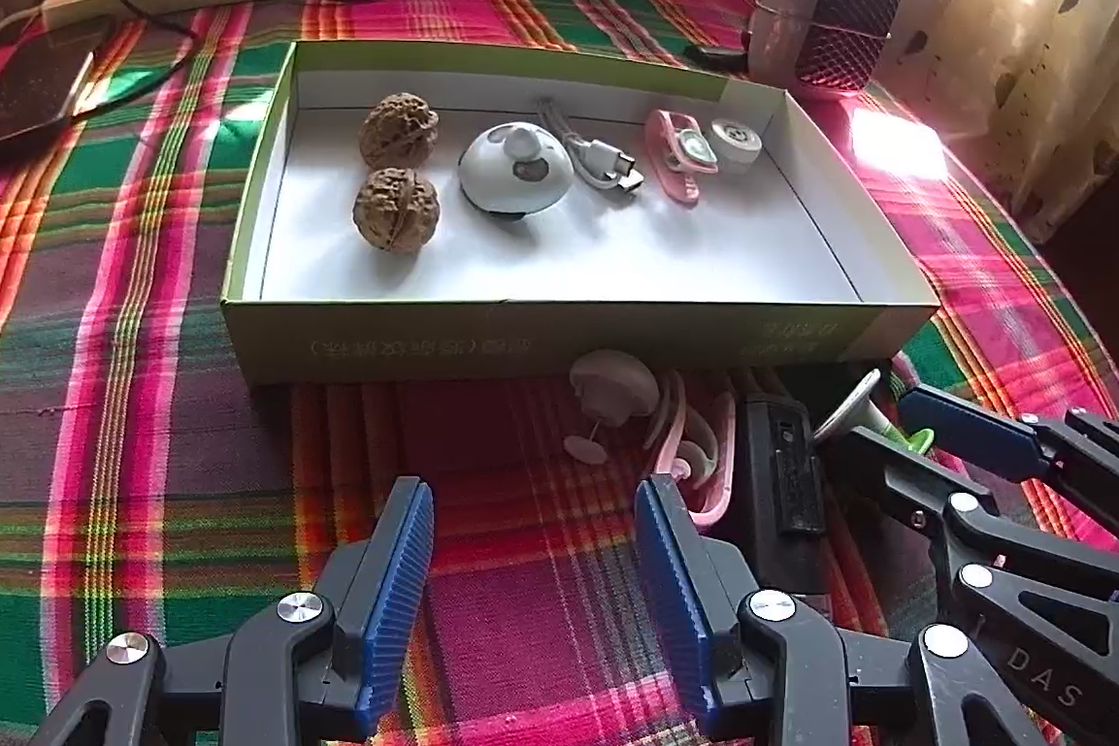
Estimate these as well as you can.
estimated 3D distance, the brown wrinkled walnut located at (399,203) to the pink clip located at (679,150): 4.9 inches
estimated width of the brown wrinkled walnut located at (399,203): 1.1 inches
the brown wrinkled walnut located at (399,203) distance from lens: 7.1 inches
